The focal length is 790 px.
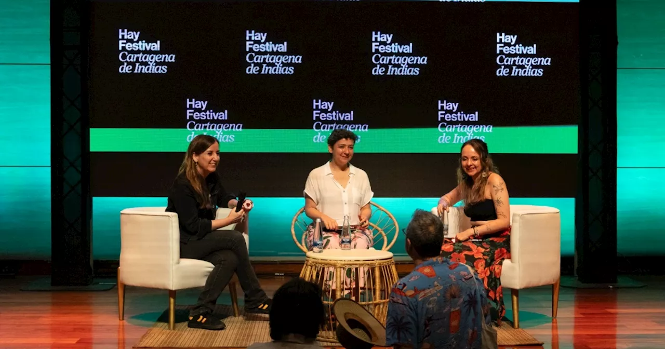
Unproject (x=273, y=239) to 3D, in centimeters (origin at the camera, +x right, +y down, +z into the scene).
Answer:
(-57, 62, 764)

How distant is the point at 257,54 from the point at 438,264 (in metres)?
4.31

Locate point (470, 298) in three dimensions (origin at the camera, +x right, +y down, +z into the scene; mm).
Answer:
(490, 442, 2816)

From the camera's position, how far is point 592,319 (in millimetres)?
5566

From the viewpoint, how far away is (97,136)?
6.80 metres

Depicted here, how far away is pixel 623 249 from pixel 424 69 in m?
2.80

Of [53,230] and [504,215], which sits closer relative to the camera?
[504,215]

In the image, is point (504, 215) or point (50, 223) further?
point (50, 223)

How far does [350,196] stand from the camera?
582 centimetres

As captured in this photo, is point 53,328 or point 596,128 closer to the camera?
point 53,328

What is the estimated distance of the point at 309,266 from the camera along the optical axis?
4.86 meters

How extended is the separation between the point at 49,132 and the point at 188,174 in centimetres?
282

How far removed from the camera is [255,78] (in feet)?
22.3

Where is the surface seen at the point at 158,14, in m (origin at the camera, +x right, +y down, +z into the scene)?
(-1.49, -1.37, 6.77)

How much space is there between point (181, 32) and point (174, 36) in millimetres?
64

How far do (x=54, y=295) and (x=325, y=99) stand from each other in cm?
278

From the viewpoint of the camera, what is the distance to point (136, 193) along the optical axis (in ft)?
22.3

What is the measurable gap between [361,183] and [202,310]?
1.53m

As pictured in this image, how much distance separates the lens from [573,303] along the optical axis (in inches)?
245

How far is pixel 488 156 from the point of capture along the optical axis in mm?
5445

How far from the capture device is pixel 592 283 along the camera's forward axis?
699cm
